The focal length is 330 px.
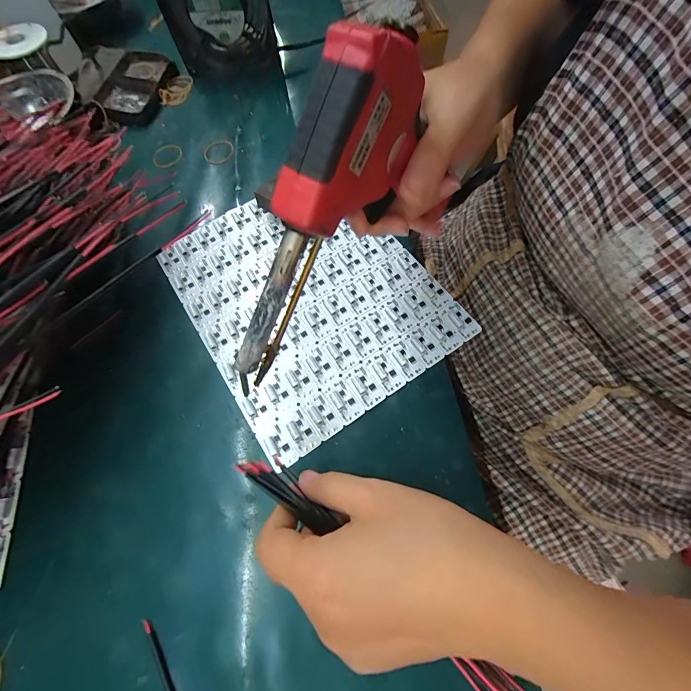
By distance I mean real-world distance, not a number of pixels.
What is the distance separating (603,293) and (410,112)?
0.153 m

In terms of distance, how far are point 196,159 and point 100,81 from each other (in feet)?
0.647

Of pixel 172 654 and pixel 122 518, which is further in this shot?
pixel 122 518

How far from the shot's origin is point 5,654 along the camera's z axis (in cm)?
20.8

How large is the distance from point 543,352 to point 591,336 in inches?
1.33

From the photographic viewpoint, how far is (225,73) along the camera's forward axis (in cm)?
43.1

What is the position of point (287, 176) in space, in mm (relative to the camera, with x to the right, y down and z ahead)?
(-26, -76, 149)

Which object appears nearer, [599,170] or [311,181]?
[311,181]

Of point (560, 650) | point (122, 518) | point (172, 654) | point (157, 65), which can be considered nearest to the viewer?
point (560, 650)

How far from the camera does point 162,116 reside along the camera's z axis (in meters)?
0.410

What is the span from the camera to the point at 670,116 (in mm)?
149

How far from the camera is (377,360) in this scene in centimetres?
26.8

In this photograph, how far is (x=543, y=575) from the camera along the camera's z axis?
0.138m

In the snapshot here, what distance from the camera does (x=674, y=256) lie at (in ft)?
0.539

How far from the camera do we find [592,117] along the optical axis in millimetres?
183

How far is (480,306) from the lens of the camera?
0.311 metres

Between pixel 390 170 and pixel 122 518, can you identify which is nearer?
pixel 390 170

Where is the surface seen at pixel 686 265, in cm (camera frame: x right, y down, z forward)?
(16.4, -3.9, 16.0)

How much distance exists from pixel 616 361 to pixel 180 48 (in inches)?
22.36

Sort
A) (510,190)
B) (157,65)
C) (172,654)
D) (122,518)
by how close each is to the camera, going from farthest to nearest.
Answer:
(157,65) → (510,190) → (122,518) → (172,654)

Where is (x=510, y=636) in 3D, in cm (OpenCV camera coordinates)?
(6.5, 11.5, 13.1)

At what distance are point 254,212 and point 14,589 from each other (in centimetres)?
34.0

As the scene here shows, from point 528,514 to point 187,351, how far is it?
13.17 inches
